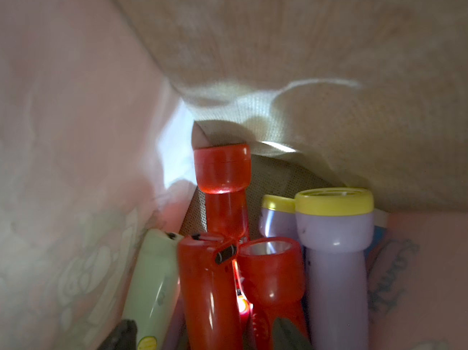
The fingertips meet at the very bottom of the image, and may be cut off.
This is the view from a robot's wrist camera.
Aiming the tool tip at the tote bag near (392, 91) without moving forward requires 2.0 inches right and 3.2 inches up.
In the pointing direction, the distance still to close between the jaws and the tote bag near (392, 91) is 0.3 inches.
